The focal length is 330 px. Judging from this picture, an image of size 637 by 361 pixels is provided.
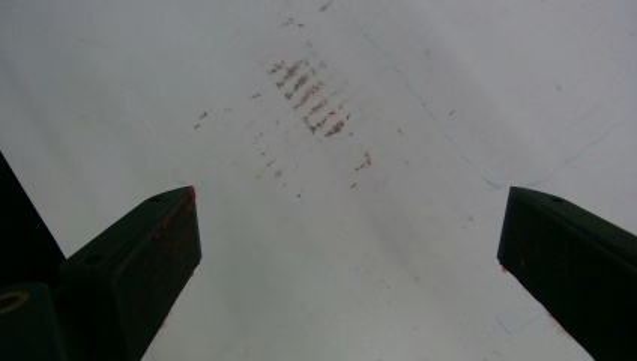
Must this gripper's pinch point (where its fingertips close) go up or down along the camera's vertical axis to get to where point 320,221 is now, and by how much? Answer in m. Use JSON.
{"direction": "down", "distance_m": 0.026}

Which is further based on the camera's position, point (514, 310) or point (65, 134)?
point (65, 134)

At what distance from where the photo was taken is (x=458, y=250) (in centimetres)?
23.7

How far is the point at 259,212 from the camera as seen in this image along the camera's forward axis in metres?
0.26

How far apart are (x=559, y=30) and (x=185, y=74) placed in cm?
28.5

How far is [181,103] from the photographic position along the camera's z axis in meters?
0.27

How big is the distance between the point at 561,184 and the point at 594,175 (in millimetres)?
22

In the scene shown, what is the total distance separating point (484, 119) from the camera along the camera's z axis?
23.5cm

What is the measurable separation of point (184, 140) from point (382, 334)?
0.22m

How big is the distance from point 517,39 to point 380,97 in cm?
10.5

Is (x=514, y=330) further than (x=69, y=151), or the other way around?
(x=69, y=151)

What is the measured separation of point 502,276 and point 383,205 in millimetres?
97

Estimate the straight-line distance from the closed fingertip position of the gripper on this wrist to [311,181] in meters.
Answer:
0.14

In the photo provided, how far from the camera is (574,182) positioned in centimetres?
22.5

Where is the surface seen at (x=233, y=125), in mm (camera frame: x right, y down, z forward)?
(-68, -44, 264)

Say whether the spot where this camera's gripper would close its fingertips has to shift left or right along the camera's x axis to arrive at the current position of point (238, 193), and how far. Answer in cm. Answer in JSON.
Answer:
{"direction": "left", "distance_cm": 7.3}

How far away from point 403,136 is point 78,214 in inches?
10.95

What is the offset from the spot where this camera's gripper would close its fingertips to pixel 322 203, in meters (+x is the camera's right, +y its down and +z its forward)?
(-0.006, 0.012, 0.140)

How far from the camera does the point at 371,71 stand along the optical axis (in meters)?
0.25

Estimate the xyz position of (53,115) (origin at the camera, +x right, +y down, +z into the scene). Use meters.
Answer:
(-0.233, -0.057, 0.286)

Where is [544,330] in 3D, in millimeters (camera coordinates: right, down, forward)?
(159, 105, 227)

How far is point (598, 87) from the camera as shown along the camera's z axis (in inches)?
8.82

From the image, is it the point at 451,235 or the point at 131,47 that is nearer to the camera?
the point at 451,235

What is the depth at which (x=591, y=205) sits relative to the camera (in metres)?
0.22

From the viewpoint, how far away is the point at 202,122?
0.878ft
